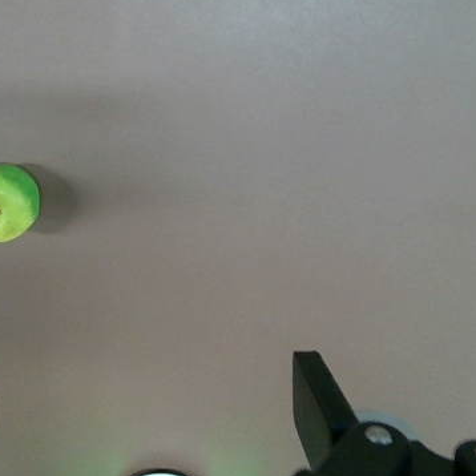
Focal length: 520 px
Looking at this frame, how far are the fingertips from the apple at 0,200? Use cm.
39.7 centimetres.

